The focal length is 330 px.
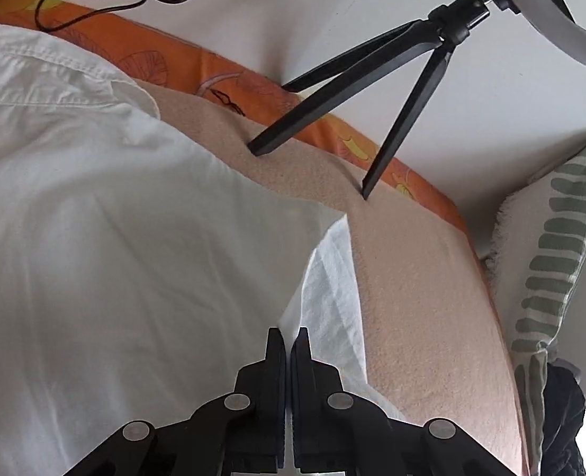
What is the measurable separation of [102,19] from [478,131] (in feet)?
1.58

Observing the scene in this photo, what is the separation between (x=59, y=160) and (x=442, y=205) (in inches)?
21.14

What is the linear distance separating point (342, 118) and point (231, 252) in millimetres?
263

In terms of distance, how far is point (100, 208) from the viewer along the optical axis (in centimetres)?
11.0

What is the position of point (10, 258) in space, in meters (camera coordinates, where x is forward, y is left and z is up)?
(0.074, 0.089, -0.005)

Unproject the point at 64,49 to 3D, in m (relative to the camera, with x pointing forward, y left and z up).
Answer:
(0.118, 0.118, 0.101)

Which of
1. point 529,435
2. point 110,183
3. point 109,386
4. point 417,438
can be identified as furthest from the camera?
point 529,435

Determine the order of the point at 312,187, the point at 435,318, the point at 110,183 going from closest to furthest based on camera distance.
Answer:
1. the point at 110,183
2. the point at 312,187
3. the point at 435,318

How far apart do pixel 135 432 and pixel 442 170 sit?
0.54m

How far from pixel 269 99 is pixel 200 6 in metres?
0.10

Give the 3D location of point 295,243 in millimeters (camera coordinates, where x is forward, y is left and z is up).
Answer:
(189, -1, -3)

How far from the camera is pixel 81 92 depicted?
4.87 inches

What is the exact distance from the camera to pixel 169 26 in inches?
8.46

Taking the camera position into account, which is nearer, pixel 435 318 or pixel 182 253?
pixel 182 253

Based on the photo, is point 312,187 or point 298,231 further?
point 312,187

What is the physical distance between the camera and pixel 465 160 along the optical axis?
0.47 m

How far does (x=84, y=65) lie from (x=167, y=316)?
0.443 ft

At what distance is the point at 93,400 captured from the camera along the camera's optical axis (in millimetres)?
79

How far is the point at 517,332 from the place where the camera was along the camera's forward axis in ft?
1.69

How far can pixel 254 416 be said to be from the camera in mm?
71

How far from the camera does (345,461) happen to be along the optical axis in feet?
0.20

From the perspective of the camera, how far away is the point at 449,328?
0.30m

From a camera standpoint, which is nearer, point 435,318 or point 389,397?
point 389,397
